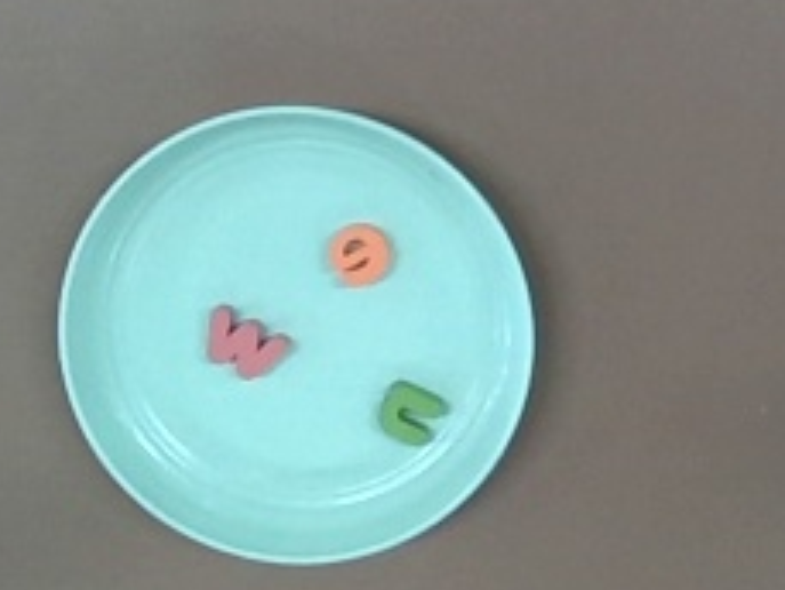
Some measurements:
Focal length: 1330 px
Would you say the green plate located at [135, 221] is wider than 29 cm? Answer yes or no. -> no
